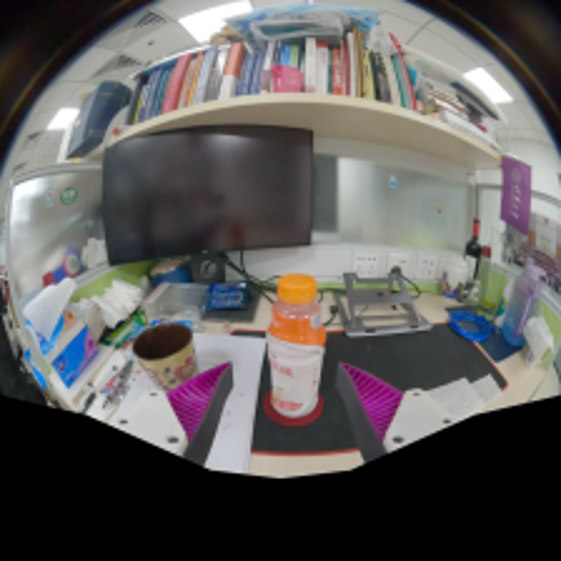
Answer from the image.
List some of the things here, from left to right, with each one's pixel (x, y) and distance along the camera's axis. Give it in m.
- brown paper cup: [166, 351]; 0.288 m
- black computer monitor: [169, 194]; 0.435 m
- red round coaster: [271, 411]; 0.267 m
- orange juice bottle: [296, 334]; 0.199 m
- gray laptop stand: [406, 319]; 0.487 m
- black desk mat: [439, 356]; 0.339 m

